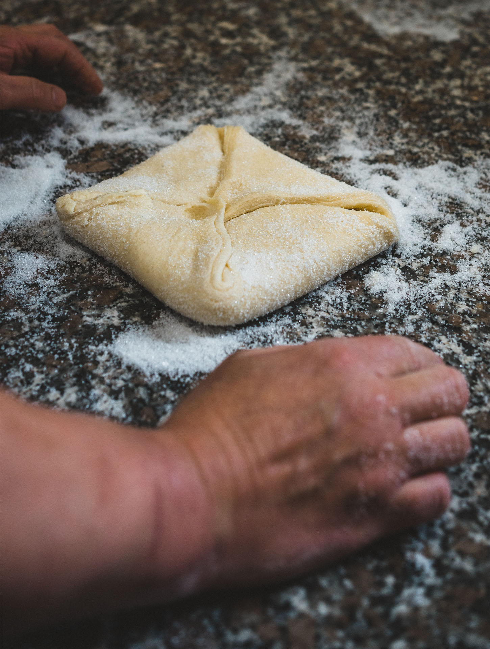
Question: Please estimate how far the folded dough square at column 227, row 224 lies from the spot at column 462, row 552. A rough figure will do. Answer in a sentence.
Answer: It's about 0.22 m.

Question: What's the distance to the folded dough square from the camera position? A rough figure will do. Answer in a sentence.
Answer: I'd say 0.41 m.

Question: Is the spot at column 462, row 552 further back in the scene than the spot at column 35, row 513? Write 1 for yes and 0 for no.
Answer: 1

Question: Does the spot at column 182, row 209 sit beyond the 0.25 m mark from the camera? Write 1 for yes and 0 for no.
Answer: 1

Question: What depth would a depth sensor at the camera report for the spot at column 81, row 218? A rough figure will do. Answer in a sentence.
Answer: Its depth is about 0.42 m.

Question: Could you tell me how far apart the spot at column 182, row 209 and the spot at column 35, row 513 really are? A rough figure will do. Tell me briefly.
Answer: Estimated: 0.22 m.

